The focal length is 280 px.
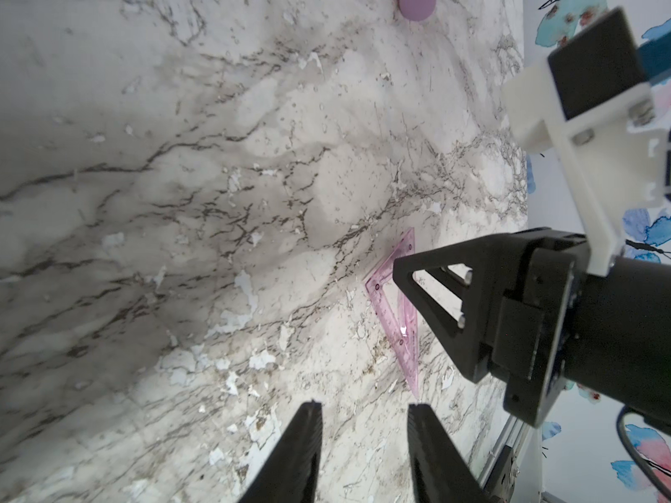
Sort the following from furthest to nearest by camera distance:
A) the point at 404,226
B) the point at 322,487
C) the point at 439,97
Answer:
1. the point at 439,97
2. the point at 404,226
3. the point at 322,487

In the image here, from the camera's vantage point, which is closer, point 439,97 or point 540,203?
point 439,97

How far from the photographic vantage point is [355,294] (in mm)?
182

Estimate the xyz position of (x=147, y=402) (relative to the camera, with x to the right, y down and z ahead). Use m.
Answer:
(-0.069, 0.052, 0.111)

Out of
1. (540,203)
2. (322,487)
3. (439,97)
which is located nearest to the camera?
(322,487)

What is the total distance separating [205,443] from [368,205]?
14.5 cm

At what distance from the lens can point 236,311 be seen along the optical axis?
13.2 centimetres

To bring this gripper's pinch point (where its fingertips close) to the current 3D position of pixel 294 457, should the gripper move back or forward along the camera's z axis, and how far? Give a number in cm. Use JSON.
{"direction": "back", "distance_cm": 2.5}

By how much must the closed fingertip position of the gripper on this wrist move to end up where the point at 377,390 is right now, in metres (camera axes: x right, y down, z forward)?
(0.021, 0.041, 0.105)

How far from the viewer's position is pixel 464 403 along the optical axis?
29.6 cm

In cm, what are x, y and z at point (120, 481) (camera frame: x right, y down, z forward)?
(-7.5, 7.6, 10.6)

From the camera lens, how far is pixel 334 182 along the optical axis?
16.8 centimetres

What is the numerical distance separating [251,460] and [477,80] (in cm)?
37.1

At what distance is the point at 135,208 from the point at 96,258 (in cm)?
1.9

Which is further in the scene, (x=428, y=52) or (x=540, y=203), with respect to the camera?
(x=540, y=203)

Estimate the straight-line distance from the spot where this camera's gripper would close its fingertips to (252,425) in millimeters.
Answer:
71

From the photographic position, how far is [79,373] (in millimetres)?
99

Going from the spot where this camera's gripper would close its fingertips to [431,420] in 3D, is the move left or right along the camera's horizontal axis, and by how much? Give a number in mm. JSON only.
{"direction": "right", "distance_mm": 19}

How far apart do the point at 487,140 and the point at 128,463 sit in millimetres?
384

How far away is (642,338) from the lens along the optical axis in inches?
3.50

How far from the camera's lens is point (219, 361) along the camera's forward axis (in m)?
0.13

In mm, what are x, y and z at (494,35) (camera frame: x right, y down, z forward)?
(192, -243, 325)

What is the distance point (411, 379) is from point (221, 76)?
0.23 meters

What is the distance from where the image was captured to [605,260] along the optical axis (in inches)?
4.13

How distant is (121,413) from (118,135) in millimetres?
91

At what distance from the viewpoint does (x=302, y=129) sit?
0.15m

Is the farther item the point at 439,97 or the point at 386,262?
the point at 439,97
